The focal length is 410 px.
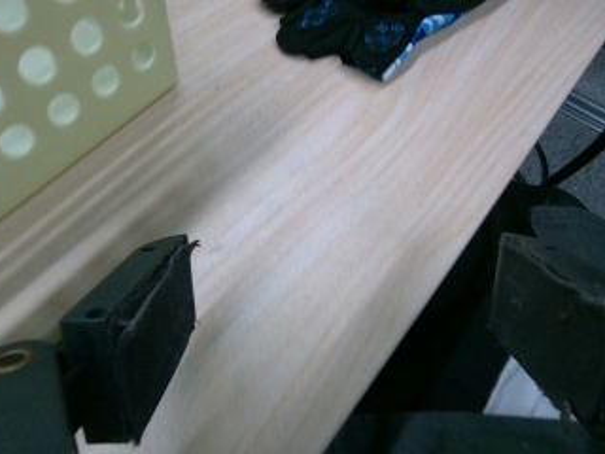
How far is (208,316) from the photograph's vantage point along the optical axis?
0.12 metres

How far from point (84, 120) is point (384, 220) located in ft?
0.33

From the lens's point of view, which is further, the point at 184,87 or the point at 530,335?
the point at 184,87

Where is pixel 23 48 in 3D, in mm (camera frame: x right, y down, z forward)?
(-66, -42, 98)

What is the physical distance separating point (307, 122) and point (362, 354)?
85mm

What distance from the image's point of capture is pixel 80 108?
123 millimetres

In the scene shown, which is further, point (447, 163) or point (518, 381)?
point (518, 381)

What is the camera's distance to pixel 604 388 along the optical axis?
0.06m

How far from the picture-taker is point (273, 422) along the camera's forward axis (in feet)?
0.34

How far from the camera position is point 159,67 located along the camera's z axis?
0.14m

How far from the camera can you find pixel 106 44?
0.12m

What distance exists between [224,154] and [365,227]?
0.179 ft

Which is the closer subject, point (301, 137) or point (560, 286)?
point (560, 286)

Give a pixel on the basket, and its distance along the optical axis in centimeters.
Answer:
[27,104], 10.8 centimeters

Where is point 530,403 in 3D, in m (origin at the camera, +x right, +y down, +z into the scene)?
(0.106, 0.082, 0.187)

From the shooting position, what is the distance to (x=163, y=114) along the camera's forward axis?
0.15 m

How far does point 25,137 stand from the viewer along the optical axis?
113 mm

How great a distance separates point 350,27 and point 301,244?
9.8 centimetres
